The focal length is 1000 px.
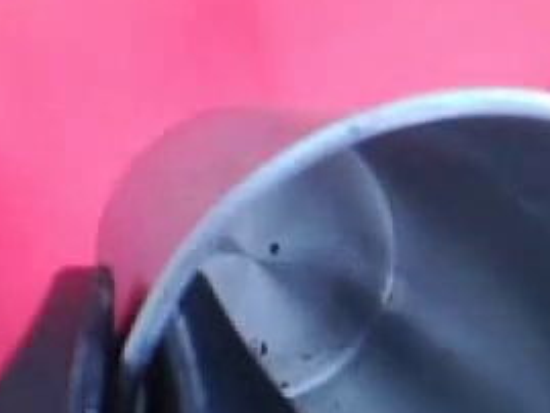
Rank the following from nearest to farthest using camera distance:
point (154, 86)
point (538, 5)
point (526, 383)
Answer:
point (526, 383)
point (154, 86)
point (538, 5)

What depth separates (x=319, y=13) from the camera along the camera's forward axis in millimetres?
220

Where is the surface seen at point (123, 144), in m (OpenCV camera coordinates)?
(-0.032, -0.013, 0.214)

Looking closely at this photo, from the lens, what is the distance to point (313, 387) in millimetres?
172

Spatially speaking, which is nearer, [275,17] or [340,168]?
[340,168]

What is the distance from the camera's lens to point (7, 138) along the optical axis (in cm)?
20.6

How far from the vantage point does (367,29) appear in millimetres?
224

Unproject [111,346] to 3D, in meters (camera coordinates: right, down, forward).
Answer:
(-0.016, 0.014, 0.100)

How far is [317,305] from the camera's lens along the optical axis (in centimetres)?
17.2

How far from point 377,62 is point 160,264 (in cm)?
13.4

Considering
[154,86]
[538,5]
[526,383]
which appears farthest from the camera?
[538,5]

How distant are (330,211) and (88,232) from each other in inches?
2.69

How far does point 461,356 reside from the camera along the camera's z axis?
16.0 cm

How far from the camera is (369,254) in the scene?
0.172 meters

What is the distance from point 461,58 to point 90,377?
160 mm

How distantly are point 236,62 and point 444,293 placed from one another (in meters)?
0.077

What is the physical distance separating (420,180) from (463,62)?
81 mm

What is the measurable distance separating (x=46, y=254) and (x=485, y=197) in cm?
10.3

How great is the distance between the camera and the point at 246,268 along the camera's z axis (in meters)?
0.168

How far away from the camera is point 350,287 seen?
0.173m

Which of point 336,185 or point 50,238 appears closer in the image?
point 336,185

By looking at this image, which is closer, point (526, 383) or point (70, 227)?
point (526, 383)

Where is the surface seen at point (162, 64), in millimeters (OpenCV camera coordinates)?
(-24, -30, 212)
